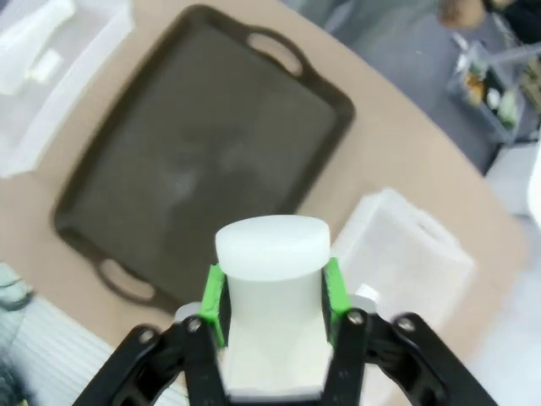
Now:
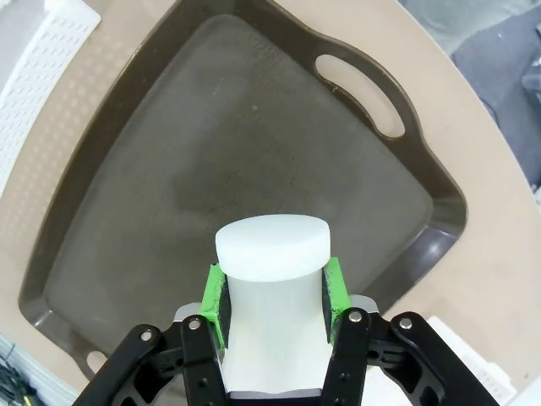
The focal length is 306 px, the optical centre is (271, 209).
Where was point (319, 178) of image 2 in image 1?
[259, 99]
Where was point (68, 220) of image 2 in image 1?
[106, 141]
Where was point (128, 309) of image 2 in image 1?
[140, 208]
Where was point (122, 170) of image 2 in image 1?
[146, 105]
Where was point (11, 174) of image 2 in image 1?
[62, 120]
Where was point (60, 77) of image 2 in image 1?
[108, 59]
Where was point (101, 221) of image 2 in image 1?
[129, 139]
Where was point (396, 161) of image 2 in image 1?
[303, 86]
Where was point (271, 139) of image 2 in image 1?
[231, 80]
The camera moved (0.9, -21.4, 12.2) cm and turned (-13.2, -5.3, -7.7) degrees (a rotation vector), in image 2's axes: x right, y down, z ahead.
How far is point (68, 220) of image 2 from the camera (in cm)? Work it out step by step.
Same point in image 1: (106, 141)
Lens distortion: too large to triangulate
Depth by eye ≈ 23.2 cm
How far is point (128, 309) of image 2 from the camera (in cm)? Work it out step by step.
Same point in image 1: (140, 208)
Lens distortion: too large to triangulate
Depth by eye ≈ 27.1 cm
